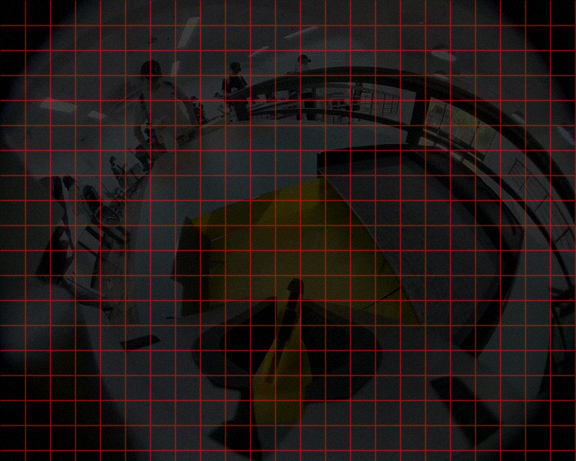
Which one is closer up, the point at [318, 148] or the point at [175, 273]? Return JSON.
{"estimate": "point at [175, 273]"}
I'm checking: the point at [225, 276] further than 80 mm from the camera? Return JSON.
{"estimate": true}
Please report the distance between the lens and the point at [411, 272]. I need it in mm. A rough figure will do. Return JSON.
{"estimate_mm": 67}
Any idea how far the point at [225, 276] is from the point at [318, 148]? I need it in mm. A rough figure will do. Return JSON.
{"estimate_mm": 373}
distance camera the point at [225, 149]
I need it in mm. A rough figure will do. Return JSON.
{"estimate_mm": 466}
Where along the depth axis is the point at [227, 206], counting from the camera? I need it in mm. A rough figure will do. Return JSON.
{"estimate_mm": 153}
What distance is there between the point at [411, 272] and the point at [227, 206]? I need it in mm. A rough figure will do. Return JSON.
{"estimate_mm": 182}
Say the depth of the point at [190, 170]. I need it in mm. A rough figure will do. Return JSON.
{"estimate_mm": 406}
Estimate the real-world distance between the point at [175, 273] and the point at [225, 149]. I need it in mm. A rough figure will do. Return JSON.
{"estimate_mm": 534}
